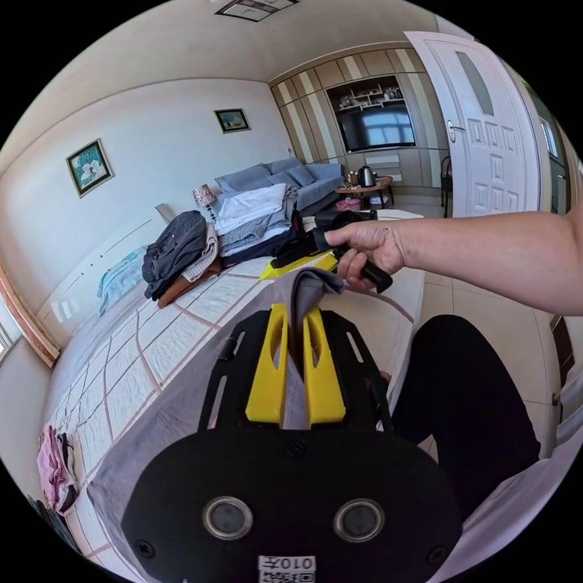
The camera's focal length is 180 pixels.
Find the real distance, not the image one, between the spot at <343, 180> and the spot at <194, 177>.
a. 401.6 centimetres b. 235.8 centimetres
b
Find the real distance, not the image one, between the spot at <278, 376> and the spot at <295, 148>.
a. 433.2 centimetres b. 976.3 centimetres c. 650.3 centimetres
a
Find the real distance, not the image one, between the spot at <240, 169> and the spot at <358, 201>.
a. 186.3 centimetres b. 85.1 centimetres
a
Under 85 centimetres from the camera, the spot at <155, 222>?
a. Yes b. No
b
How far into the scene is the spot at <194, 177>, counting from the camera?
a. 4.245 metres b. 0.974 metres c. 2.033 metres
c
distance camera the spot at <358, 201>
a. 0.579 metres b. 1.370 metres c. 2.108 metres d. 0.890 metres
c
